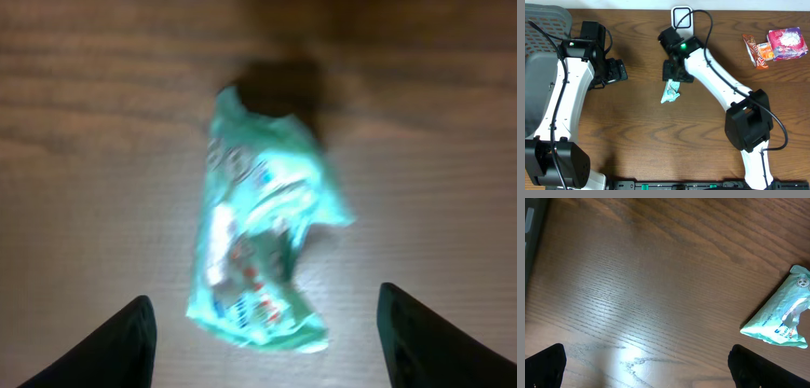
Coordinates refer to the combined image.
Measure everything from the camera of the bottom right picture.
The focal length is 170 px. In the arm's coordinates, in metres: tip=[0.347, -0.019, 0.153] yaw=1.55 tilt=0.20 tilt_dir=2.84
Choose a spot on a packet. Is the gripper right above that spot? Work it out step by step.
Packet: pixel (782, 317)
Spot straight below the gripper: (639, 287)
Gap right in the image ~ 0.198 m
Gap up in the image ~ -0.034 m
Image right, in the arm's axes = (cos(yaw), sin(yaw)) = (cos(1.55), sin(1.55)) = (0.021, 1.000)
Image up, in the arm's axes = (-sin(yaw), cos(yaw)) = (-1.000, 0.021)
Move = gap right * image right + gap up * image up = 0.198 * (0.021, 1.000) + (-0.034) * (-1.000, 0.021) = (0.038, 0.197) m
Goal = tip + move = (0.347, -0.019) + (0.038, 0.197) = (0.385, 0.178) m
Distance to move = sqrt(0.038**2 + 0.197**2) = 0.201 m
Lined up (within 0.02 m)? 0.201 >= 0.02, so no
